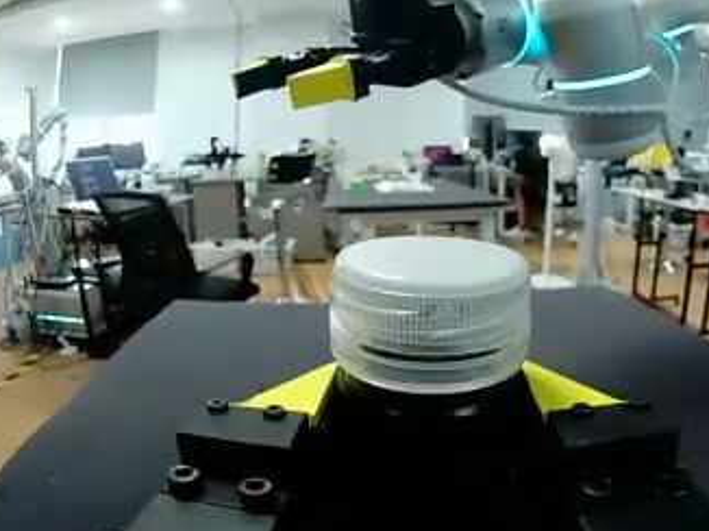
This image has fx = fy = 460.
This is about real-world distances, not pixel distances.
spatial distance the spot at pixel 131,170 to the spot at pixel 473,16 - 390.7 centimeters
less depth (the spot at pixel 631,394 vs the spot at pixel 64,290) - the spot at pixel 631,394
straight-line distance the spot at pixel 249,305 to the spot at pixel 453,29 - 46.9 centimeters
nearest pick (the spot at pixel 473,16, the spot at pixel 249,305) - the spot at pixel 473,16
